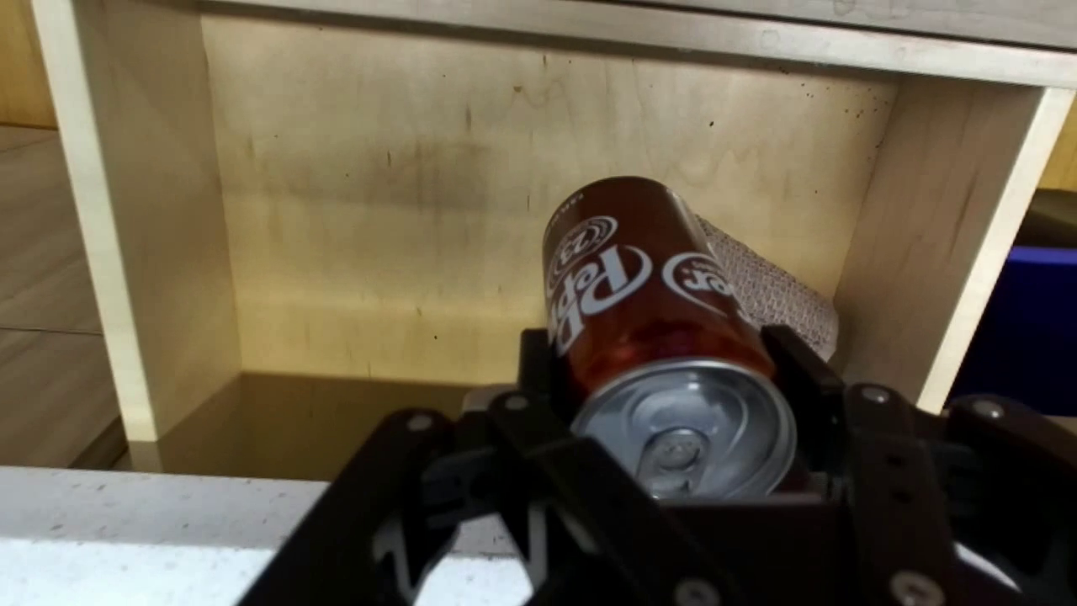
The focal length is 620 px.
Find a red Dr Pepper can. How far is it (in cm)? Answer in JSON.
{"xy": [663, 367], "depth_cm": 13.2}
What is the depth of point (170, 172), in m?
0.280
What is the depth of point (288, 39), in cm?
28.9
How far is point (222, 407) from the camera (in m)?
0.347
